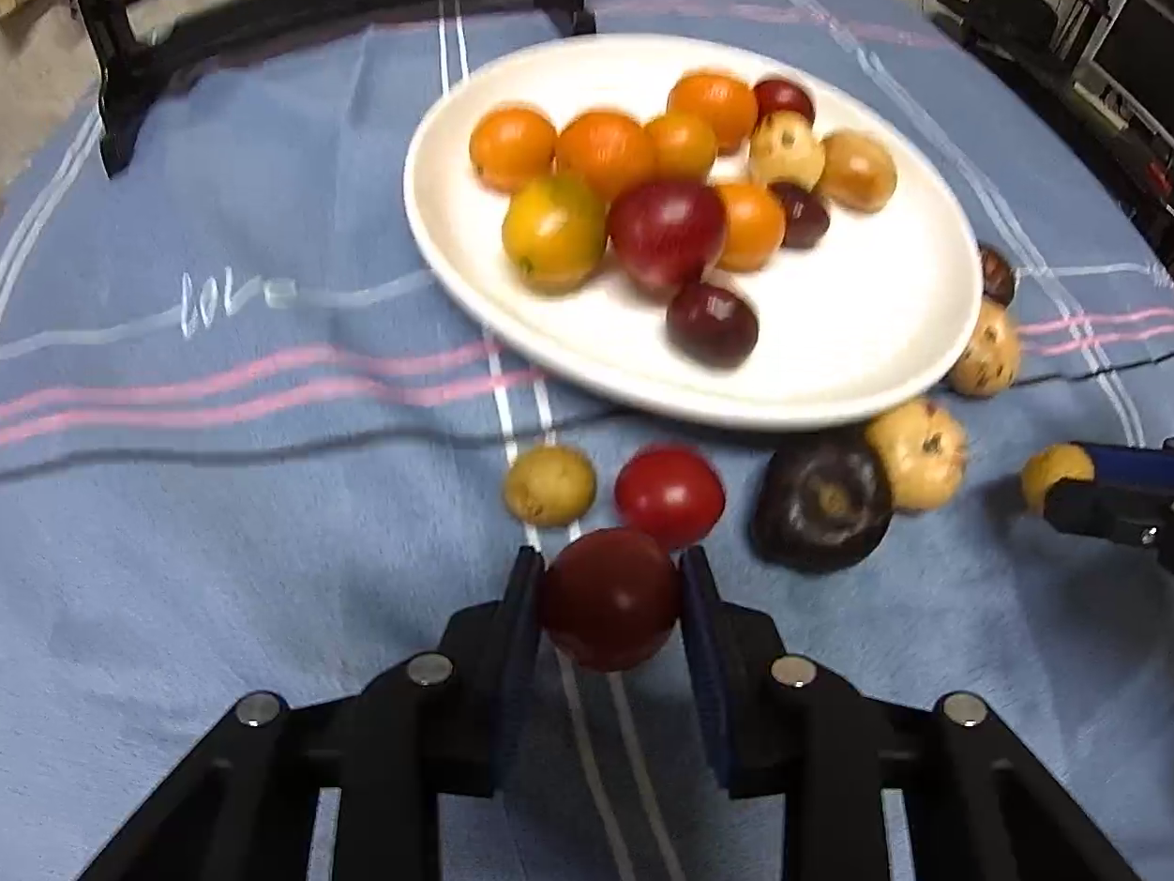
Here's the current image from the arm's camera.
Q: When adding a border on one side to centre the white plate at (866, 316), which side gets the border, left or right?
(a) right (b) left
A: (a) right
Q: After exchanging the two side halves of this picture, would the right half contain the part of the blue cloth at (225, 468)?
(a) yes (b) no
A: (a) yes
